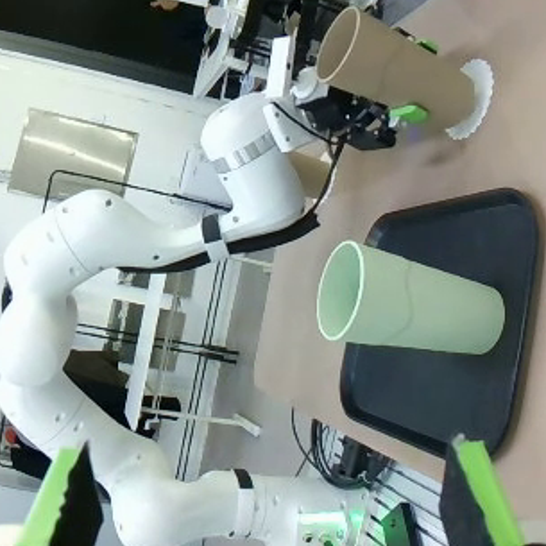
How much jaw opening does the mint cup at pixel x=380, y=299 require (centimetres)? Leave out the unit.

7.0

